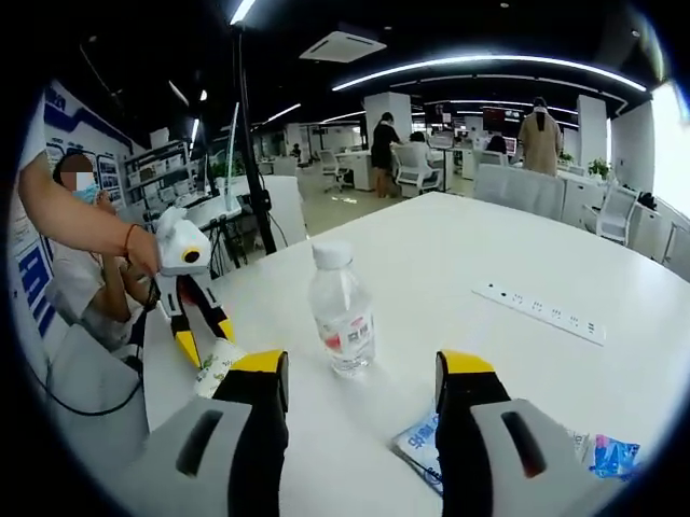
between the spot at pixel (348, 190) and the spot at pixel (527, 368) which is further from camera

The spot at pixel (348, 190).

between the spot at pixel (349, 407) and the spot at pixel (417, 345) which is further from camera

The spot at pixel (417, 345).

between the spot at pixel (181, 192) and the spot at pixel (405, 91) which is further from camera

The spot at pixel (405, 91).

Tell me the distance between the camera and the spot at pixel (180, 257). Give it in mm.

222 millimeters.

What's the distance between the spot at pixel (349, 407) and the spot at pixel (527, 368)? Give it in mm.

237 millimeters.

